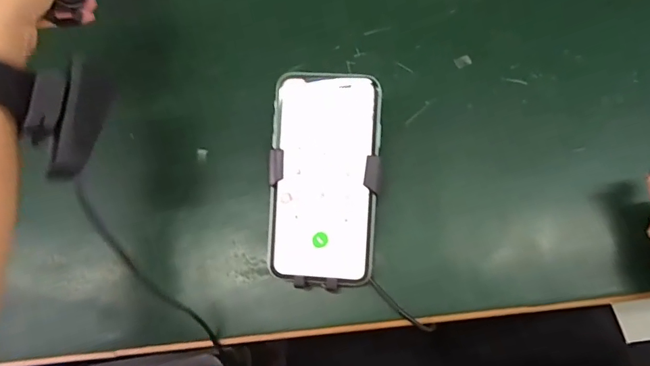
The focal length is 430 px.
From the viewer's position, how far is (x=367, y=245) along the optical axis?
12.14 inches

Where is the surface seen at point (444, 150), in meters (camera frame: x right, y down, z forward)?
(0.097, -0.026, 0.349)

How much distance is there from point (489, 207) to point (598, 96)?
0.409 feet

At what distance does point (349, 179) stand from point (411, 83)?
0.363ft

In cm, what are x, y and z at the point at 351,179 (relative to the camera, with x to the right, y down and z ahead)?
(1.9, -0.2, 30.9)

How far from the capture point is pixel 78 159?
25.1 cm

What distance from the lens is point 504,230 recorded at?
0.342m

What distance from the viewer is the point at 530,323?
1.505 feet

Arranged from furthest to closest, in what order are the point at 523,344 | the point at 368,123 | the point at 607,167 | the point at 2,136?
the point at 523,344 > the point at 607,167 > the point at 368,123 > the point at 2,136

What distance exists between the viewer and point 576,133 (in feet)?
1.135

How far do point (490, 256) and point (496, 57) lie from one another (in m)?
0.166

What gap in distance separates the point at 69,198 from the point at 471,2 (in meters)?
0.370

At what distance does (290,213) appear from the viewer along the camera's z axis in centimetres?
31.3

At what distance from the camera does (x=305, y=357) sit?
20.20 inches

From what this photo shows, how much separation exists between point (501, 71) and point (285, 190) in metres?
0.205

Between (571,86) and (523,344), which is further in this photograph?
(523,344)

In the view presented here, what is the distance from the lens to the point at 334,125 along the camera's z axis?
0.311m

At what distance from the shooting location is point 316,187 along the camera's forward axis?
31.1 cm

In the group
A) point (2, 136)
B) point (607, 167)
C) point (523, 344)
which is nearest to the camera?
point (2, 136)

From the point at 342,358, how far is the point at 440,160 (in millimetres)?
294

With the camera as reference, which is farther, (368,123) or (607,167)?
(607,167)

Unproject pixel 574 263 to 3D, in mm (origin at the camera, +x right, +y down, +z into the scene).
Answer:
(191, 61, 329)

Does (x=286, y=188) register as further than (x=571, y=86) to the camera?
No
